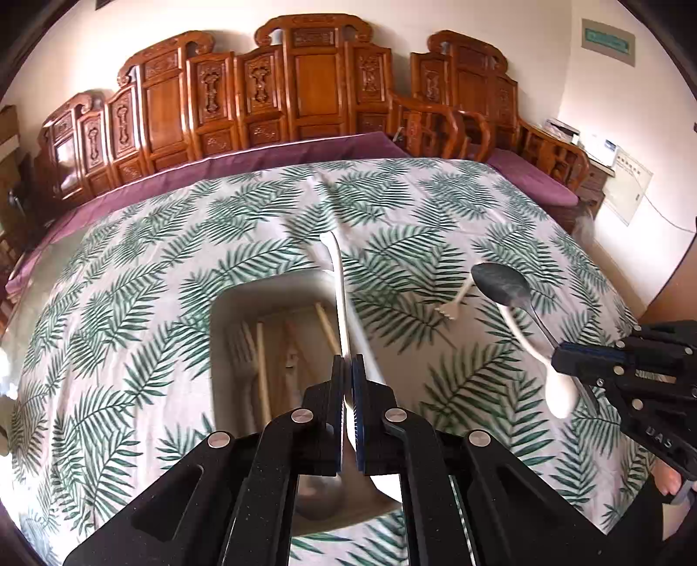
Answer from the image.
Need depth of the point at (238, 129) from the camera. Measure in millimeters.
927
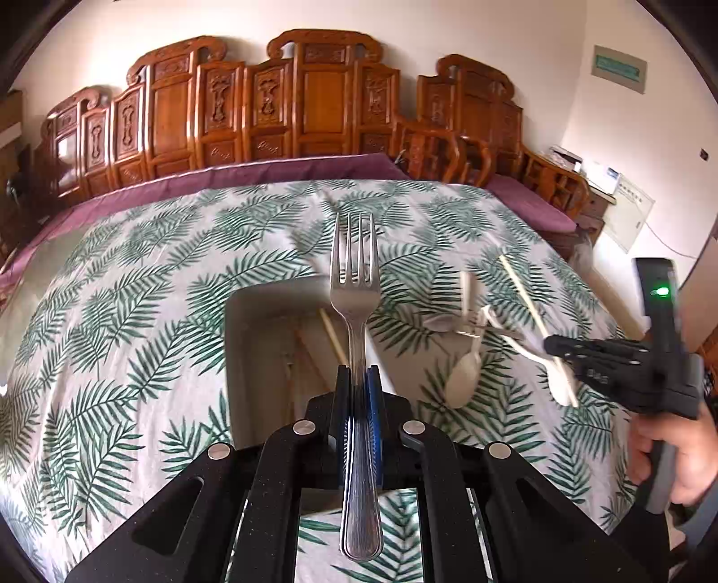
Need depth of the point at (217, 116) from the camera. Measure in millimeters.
870
